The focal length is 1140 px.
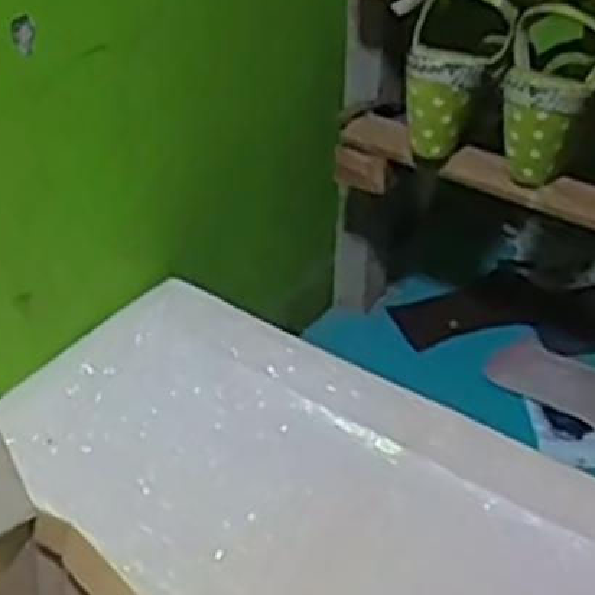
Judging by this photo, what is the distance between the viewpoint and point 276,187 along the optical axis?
1.016m

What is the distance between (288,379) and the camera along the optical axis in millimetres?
846

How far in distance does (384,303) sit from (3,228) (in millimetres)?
492

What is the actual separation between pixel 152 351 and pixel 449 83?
30.3 cm

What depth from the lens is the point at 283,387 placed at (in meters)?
0.839

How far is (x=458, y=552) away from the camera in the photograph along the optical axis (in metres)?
0.737

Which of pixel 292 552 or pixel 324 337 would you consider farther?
pixel 324 337

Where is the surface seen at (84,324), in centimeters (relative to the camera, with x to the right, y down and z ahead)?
(-16.3, 2.0, 86.6)

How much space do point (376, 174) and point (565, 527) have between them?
13.37 inches

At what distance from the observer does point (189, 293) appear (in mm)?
913

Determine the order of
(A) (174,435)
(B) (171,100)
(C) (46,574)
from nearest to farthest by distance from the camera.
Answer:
(C) (46,574)
(A) (174,435)
(B) (171,100)

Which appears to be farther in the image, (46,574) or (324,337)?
(324,337)

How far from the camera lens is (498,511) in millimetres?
760

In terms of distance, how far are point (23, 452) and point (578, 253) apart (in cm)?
63.2

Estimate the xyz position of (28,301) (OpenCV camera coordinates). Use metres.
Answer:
(-0.196, 0.003, 0.818)

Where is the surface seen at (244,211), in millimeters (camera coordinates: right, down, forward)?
(-47, -77, 1010)

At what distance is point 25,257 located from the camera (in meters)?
0.798

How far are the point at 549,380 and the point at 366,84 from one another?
0.328m

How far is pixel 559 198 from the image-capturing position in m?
0.862

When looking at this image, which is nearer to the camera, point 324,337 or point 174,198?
point 174,198

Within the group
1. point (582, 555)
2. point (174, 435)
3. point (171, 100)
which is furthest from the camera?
point (171, 100)

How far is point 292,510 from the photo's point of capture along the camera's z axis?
0.768 m

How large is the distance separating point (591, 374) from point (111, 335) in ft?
1.498
